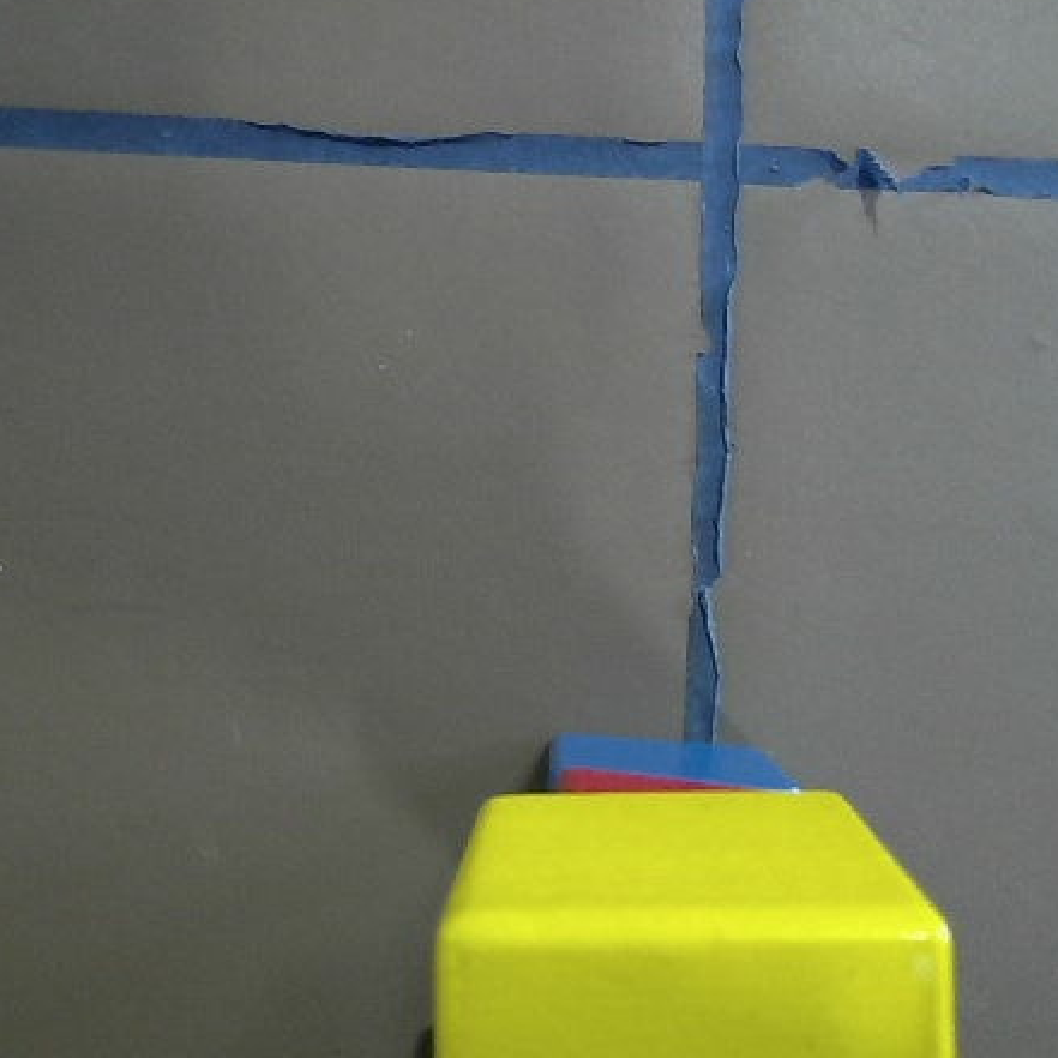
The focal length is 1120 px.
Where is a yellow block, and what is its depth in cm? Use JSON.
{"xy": [704, 924], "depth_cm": 12.4}
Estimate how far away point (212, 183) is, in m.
0.270
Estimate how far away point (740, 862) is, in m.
0.139
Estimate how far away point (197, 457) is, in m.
0.267
